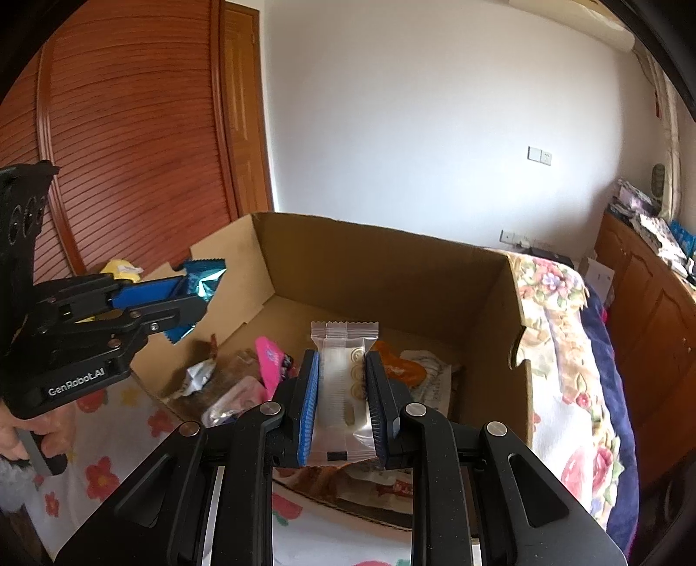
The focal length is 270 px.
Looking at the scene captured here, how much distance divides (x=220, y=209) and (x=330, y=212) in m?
1.16

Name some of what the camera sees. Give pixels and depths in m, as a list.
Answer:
- crumpled silver wrapper (198, 376): 0.219 m
- pink packet (270, 363): 0.215 m
- translucent white snack packet (343, 392): 0.104 m

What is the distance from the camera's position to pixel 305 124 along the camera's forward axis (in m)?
1.69

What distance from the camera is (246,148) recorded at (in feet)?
5.44

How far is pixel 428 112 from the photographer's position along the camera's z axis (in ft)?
4.40

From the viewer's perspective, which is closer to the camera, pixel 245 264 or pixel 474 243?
pixel 245 264

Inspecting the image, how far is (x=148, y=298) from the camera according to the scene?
14.8 cm

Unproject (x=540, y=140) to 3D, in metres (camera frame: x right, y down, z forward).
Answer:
(1.217, -0.903, 1.110)

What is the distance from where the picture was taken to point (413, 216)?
5.893 ft

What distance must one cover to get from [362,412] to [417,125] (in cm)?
177.1

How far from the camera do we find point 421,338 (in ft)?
1.00

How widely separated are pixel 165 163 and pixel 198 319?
86.2 cm

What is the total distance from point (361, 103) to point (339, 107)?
15.9 centimetres

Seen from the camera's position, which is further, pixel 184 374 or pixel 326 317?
pixel 326 317

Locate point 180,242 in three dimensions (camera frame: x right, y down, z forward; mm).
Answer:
(-588, -168, 847)

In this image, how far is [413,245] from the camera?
25.5 centimetres

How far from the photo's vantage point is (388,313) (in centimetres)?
31.1

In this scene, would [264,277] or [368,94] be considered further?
[368,94]
